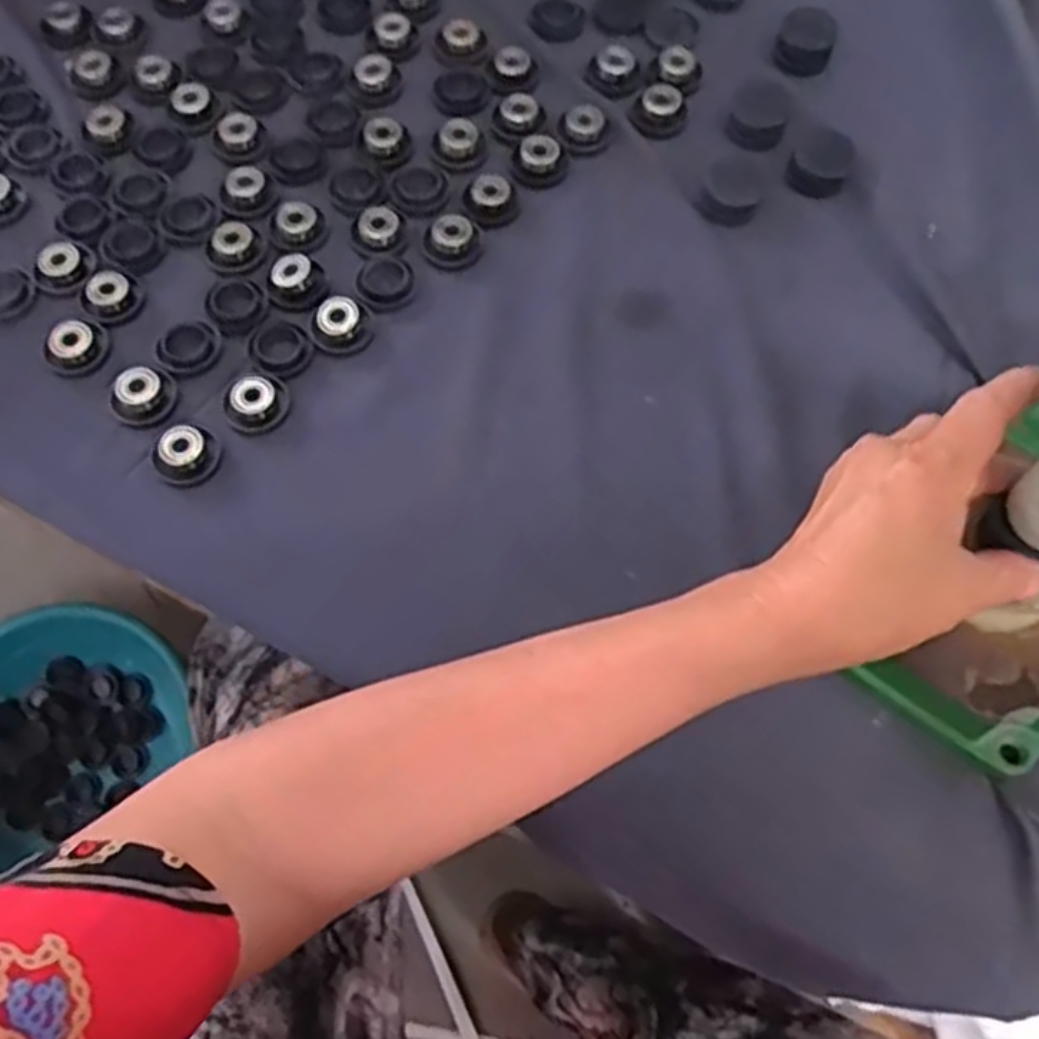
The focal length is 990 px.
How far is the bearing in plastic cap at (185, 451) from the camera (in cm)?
48.3
